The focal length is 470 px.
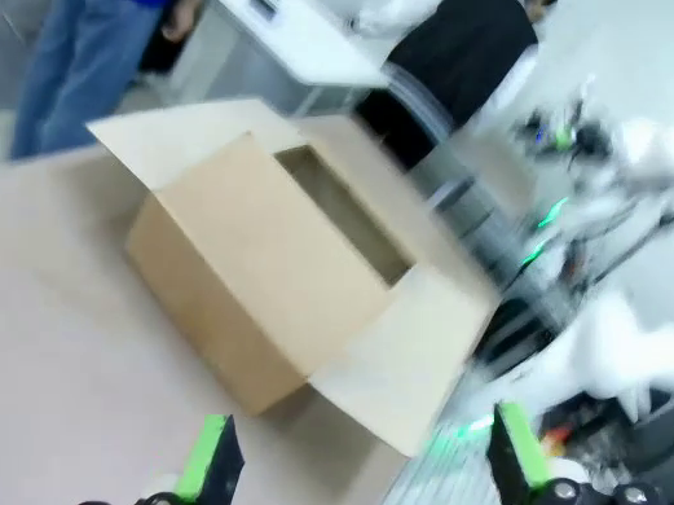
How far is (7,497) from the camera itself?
272 mm

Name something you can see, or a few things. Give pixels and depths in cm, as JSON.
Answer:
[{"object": "box", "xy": [271, 263], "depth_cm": 46.2}]

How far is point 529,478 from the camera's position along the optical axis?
0.311ft

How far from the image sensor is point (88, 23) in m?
0.988

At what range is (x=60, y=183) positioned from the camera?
500 mm

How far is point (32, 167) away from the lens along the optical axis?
484mm

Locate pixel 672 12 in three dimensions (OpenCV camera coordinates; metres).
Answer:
(2.148, -1.572, 2.176)

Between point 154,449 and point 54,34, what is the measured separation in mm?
1244

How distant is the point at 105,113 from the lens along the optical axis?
1.188 metres

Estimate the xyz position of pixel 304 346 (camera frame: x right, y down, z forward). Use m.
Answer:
(-0.031, 0.090, 0.444)

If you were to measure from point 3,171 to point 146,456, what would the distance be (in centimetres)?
36.6

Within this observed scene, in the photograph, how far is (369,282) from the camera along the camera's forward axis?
0.482 metres

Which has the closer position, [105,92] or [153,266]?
[153,266]

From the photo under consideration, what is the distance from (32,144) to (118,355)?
1.256m

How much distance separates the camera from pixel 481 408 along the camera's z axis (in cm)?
94.2

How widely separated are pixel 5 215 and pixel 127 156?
155 mm

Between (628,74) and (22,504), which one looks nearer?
(22,504)
